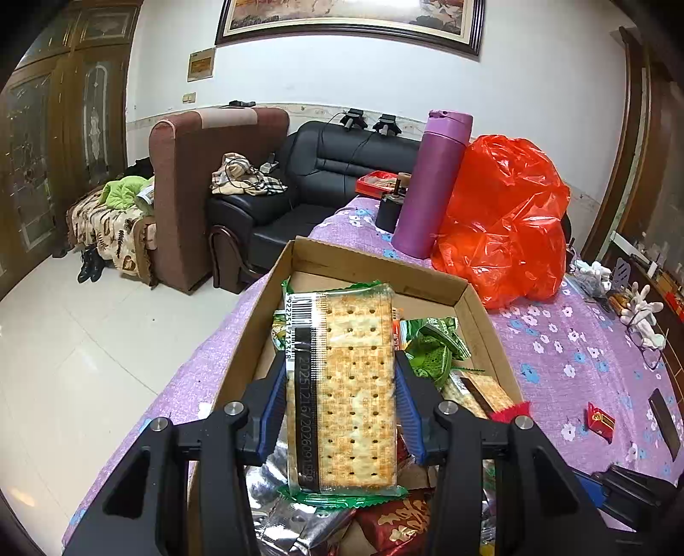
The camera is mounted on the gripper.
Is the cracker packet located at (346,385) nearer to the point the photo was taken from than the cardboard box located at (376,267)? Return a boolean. true
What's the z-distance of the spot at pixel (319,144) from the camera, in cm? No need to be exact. 137 cm
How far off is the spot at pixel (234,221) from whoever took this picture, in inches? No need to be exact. 44 in
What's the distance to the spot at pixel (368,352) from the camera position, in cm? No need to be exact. 10 cm
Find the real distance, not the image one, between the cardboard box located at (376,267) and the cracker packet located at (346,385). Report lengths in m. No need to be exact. 0.19 m
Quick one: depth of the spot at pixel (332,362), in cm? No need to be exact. 10 cm
